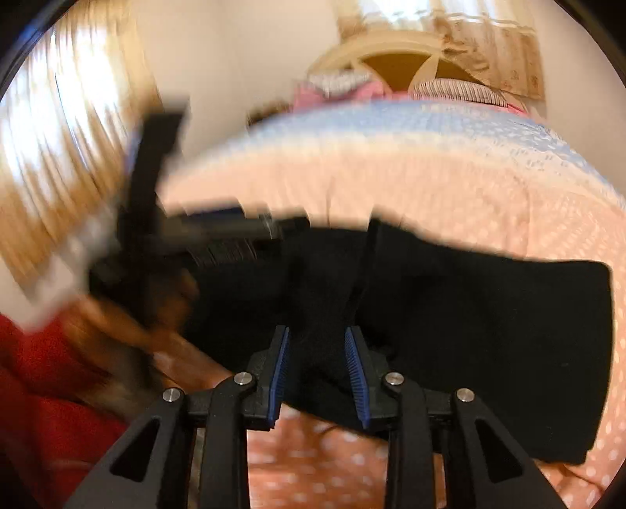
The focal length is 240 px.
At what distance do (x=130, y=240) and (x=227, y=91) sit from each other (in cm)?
229.3

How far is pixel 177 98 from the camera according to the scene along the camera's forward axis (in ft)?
4.120

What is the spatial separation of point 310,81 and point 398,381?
1.654m

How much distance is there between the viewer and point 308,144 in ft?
1.830

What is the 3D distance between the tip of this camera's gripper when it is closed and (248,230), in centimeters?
7.2

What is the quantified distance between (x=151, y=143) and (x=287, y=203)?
0.731ft

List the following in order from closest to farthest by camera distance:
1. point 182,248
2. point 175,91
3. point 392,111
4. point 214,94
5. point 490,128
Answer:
point 182,248 → point 490,128 → point 392,111 → point 175,91 → point 214,94

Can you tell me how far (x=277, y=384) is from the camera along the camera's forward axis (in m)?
0.075

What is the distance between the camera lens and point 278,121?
107.3 cm

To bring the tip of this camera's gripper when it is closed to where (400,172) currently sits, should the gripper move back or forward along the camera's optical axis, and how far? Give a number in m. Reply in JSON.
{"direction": "forward", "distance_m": 0.180}

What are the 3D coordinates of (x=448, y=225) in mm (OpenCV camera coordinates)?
(122, -42, 197)

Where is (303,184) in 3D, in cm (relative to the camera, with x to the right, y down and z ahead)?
(-2.0, -13.0, 35.0)

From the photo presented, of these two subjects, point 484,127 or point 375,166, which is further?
point 484,127

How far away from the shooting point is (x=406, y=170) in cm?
31.2

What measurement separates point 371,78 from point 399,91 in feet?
1.101

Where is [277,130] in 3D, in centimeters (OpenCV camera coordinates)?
(-15.2, -55.8, 84.1)

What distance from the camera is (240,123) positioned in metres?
1.844

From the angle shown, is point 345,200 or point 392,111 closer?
point 345,200

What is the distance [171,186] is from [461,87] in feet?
5.191

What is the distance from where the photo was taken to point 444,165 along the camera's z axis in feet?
1.030

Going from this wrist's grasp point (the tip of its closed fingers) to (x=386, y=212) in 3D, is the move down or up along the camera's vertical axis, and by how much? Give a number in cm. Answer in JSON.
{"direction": "up", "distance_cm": 9.5}

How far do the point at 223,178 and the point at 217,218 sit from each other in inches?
17.96

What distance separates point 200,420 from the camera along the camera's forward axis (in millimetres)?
60

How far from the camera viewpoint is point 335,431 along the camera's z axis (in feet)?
0.388

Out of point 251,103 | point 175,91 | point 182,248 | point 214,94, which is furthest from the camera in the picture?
point 251,103

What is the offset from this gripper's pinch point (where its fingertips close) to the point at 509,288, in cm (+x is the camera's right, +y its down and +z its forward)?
(13.7, -2.4, 0.3)

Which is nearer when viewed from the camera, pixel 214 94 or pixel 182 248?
pixel 182 248
